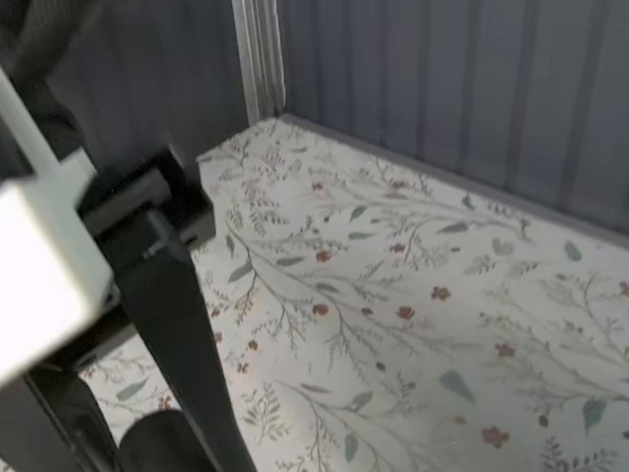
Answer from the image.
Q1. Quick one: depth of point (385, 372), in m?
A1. about 0.509 m

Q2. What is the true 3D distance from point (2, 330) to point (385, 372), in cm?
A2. about 46.3 cm

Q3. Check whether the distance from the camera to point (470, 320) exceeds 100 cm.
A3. no

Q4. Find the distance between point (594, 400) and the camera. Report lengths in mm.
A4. about 489 mm

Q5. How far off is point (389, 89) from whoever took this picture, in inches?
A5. about 30.5 in

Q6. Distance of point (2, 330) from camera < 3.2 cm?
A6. no

